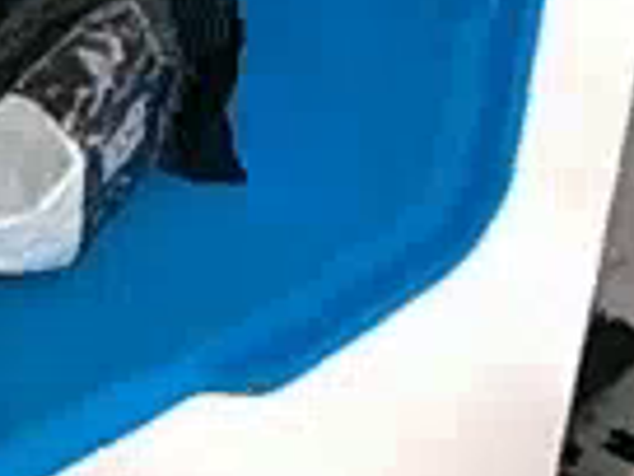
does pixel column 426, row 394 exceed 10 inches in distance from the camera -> yes
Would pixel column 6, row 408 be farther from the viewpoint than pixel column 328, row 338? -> no
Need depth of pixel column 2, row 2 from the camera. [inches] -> around 7 inches
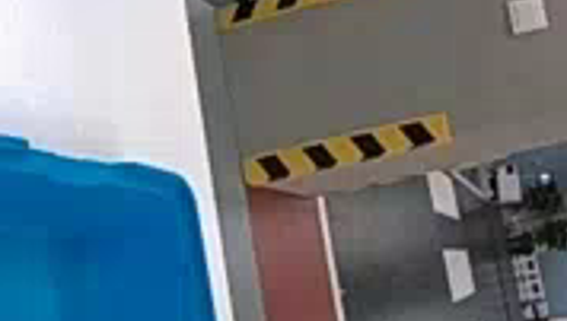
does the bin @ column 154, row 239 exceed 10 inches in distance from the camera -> yes
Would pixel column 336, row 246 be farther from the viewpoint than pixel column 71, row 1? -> yes
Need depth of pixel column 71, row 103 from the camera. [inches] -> around 21 inches
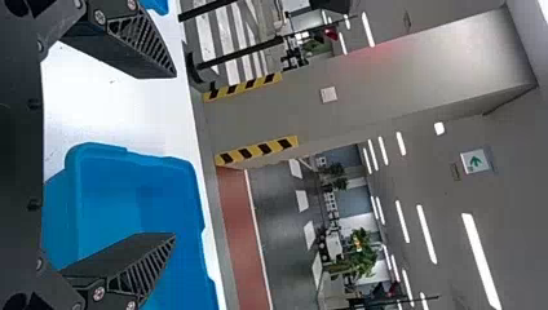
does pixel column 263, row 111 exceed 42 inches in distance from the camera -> yes
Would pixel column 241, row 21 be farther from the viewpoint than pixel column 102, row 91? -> yes
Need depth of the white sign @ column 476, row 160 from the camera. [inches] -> around 117 inches
